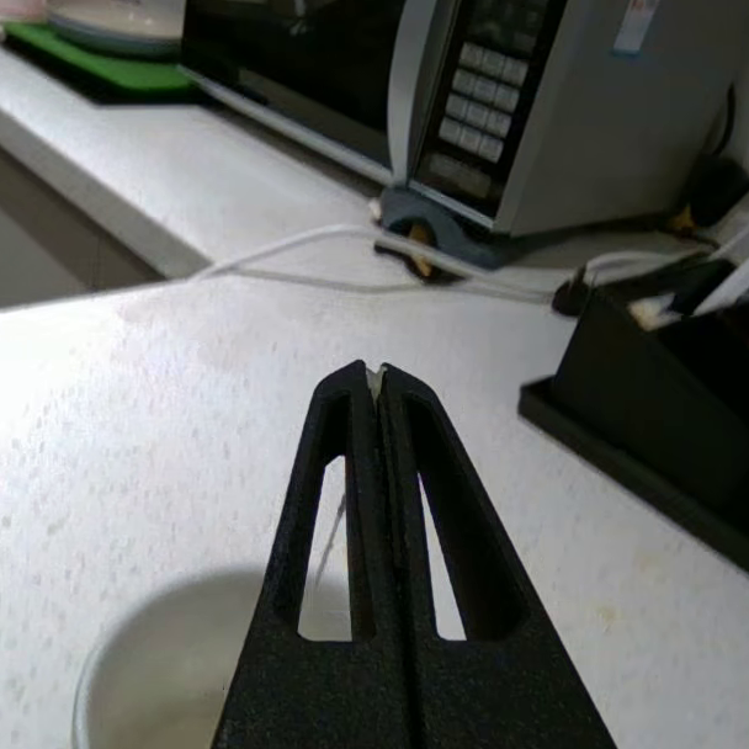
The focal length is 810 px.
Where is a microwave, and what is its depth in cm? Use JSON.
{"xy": [514, 95], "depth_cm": 61.6}
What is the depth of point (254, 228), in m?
0.655
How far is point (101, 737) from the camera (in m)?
0.181
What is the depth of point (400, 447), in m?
0.104
